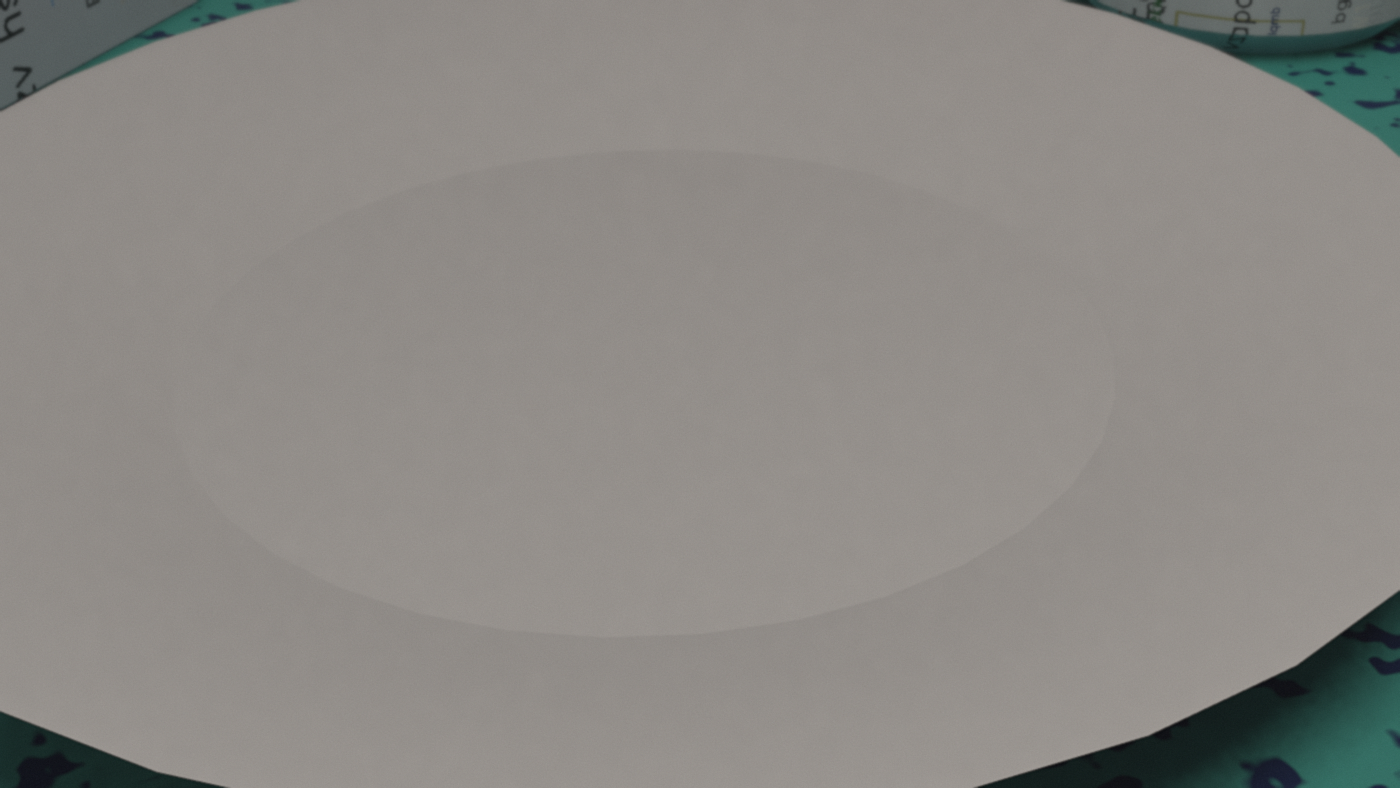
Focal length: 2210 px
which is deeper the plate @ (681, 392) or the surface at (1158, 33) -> the surface at (1158, 33)
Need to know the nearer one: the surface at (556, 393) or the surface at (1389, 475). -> the surface at (1389, 475)
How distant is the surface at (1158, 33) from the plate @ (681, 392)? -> around 11.4 centimeters
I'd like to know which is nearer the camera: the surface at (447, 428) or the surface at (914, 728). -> the surface at (914, 728)
